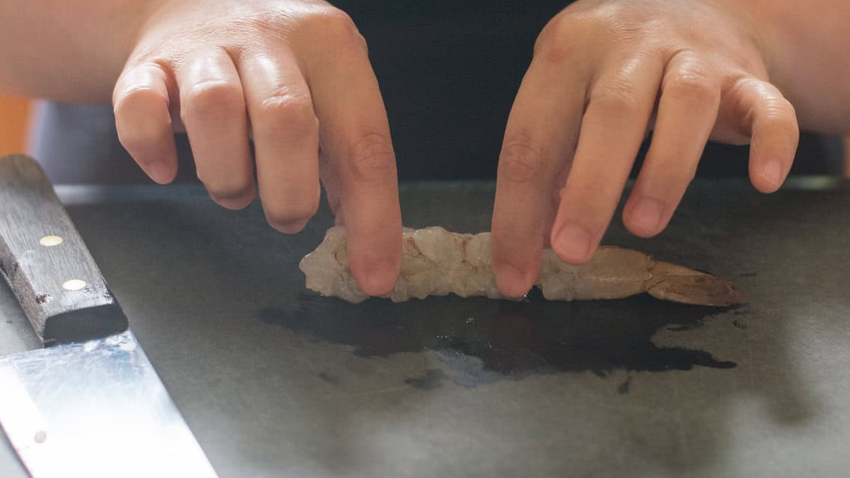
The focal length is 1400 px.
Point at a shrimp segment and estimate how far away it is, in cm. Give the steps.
Position in the image: (475, 272)
Opposite edges: (299, 264), (738, 291)
Apparent size = sqrt((738 - 299)^2 + (291 - 264)^2) = 440 px
Physical size: about 13.2 cm
Depth = focal length * physical size / apparent size = 1400 * 13.2 / 440 = 42.0 cm
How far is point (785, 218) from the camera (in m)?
0.475
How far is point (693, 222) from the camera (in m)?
0.473
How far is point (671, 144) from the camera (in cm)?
38.1
